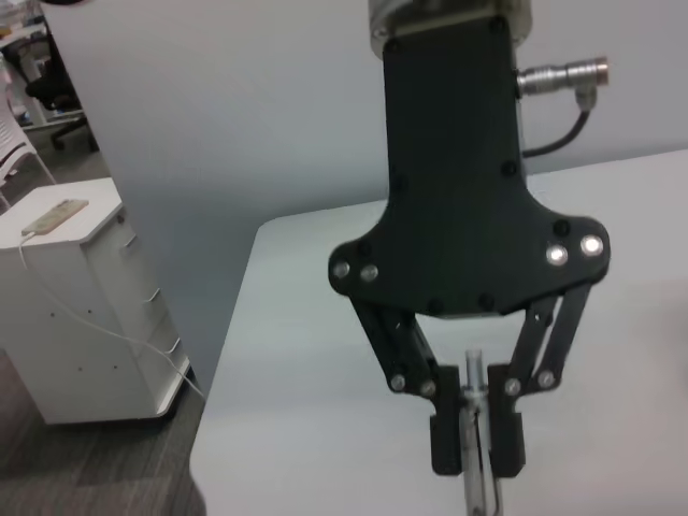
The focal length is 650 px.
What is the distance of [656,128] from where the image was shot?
0.760 metres

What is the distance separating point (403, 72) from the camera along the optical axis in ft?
0.709

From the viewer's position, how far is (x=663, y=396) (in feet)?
1.441

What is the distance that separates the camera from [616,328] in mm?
507

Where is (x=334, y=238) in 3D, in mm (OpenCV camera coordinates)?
(-18, -24, 727)

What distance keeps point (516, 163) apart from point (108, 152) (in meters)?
0.664

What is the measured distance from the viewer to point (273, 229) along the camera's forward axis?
775mm

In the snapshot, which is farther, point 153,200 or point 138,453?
point 138,453

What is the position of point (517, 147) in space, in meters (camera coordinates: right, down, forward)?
(0.053, -0.035, 0.207)

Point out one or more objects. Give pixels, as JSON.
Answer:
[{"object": "pen", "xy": [475, 488]}]

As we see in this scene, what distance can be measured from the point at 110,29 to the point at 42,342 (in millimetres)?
1051

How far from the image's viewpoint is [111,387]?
5.234 feet

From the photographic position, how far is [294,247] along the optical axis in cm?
72.4

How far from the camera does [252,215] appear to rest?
0.814 metres

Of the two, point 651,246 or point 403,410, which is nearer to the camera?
point 403,410

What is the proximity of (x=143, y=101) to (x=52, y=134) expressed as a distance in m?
3.323

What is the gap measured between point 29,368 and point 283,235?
3.643 ft

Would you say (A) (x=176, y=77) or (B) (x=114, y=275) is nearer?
(A) (x=176, y=77)
